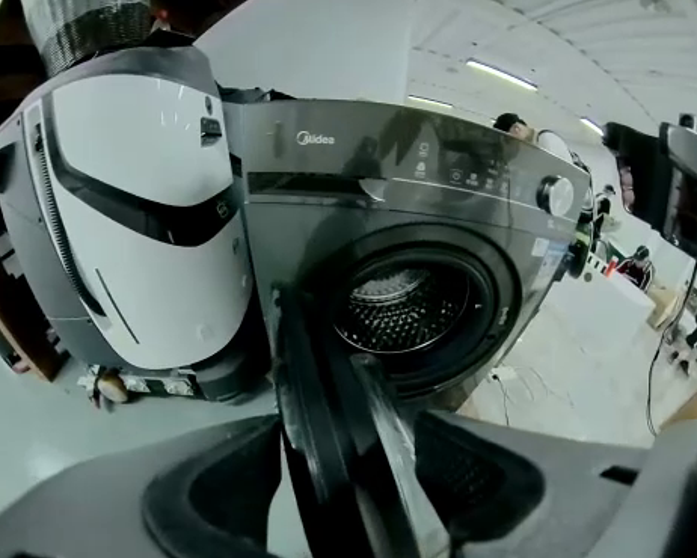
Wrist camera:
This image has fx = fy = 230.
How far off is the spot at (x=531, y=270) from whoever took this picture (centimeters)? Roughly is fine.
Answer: 37 centimeters or so.
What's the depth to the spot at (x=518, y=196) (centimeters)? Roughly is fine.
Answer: Roughly 30 centimeters from the viewpoint.
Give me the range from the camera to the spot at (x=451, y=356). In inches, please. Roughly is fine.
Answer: I'd say 21 inches.
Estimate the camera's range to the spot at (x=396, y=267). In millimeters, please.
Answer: Depth: 371 millimeters.
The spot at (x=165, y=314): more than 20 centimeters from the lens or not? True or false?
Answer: true
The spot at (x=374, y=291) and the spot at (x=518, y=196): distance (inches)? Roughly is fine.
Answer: Roughly 17 inches in a straight line.
